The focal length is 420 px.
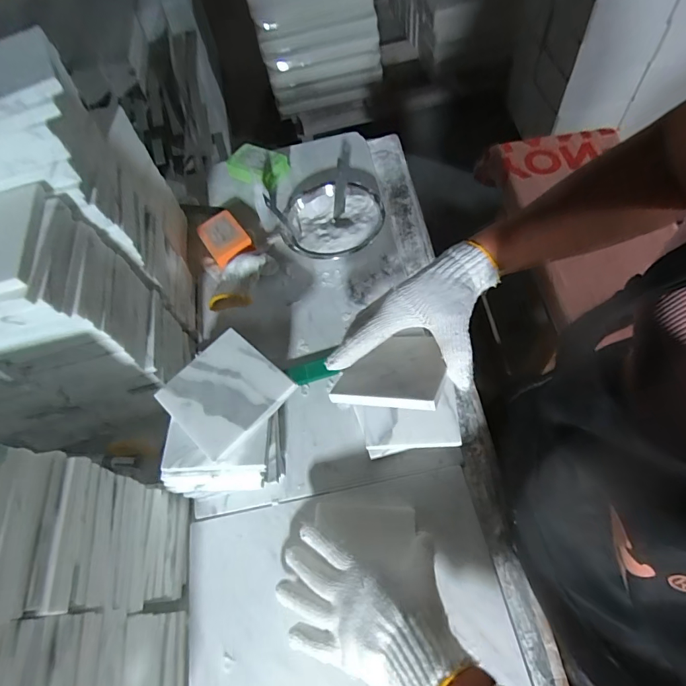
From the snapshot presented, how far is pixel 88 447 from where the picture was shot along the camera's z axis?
526mm

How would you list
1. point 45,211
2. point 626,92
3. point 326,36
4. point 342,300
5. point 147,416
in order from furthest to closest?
point 326,36, point 626,92, point 342,300, point 147,416, point 45,211

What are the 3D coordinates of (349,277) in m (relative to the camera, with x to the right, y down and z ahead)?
(0.009, -0.093, 0.601)

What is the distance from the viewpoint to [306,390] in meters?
0.527

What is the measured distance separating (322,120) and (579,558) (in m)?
2.361

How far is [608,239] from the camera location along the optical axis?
0.392 meters

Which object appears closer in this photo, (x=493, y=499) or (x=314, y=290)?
(x=493, y=499)

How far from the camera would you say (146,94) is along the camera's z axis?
1.437 metres

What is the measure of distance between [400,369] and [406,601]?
190mm

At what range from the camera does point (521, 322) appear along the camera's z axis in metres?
1.275

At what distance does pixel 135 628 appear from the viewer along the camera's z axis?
1.161 feet

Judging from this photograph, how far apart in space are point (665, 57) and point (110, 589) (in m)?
1.737

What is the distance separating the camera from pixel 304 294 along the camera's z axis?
1.974ft

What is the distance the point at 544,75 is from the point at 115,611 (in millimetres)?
1797

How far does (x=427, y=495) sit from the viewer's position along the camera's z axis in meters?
0.449

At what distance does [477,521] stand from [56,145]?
0.507m

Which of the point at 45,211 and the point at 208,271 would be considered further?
the point at 208,271

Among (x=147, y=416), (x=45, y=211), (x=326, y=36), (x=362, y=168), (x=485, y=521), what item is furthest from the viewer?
(x=326, y=36)

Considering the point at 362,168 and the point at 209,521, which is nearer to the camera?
the point at 209,521

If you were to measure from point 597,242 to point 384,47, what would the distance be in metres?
2.587

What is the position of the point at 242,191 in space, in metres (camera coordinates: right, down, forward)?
(-0.171, -0.257, 0.719)

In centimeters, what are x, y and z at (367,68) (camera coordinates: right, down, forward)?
(11.3, -129.2, 199.4)

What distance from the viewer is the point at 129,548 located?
0.365m
